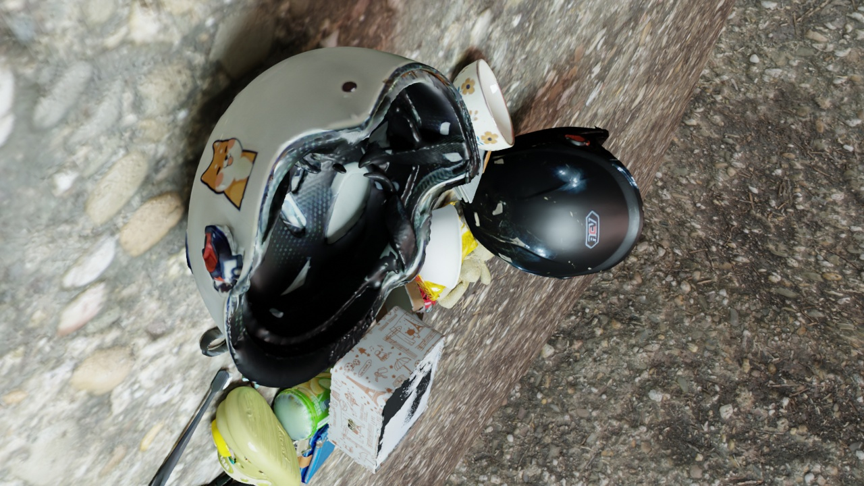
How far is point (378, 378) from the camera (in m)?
0.75
